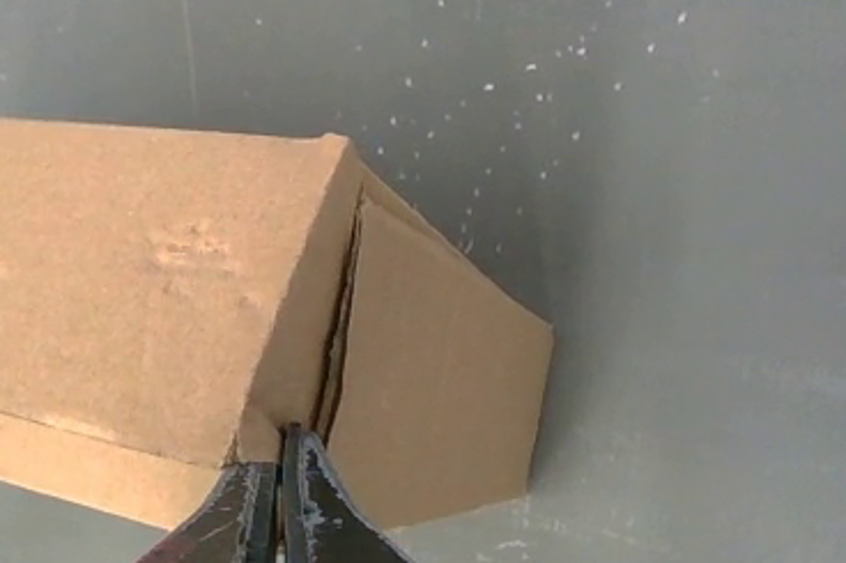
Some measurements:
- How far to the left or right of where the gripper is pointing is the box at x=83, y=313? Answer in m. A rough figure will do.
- 0.03 meters left
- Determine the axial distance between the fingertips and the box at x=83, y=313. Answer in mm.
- around 14 millimeters
